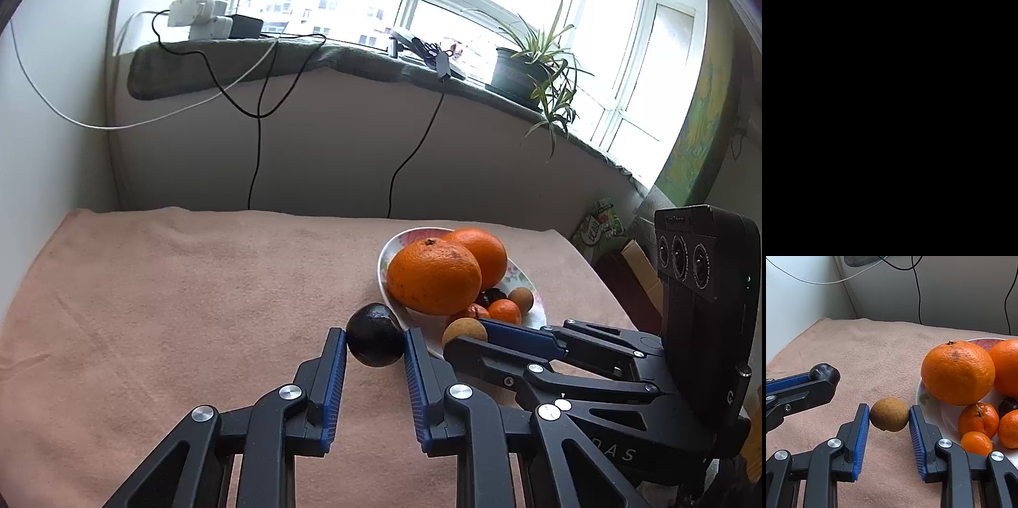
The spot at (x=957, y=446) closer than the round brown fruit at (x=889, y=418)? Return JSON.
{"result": true}
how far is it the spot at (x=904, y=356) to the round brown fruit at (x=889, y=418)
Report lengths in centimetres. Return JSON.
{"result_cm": 17.4}
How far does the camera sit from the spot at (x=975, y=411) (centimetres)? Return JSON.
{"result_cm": 14.6}
